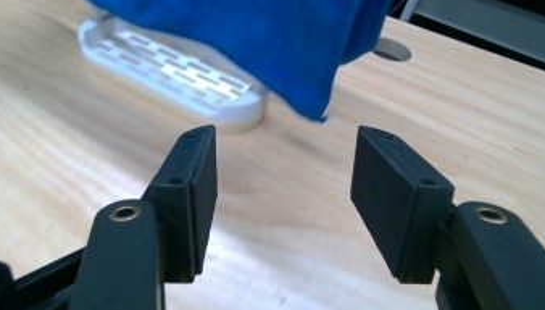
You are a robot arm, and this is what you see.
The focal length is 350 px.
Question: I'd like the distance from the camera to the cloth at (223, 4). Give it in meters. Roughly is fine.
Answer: 0.21 meters

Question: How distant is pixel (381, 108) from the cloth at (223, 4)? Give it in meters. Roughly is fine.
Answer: 0.16 meters

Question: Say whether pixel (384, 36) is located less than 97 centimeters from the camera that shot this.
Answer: Yep

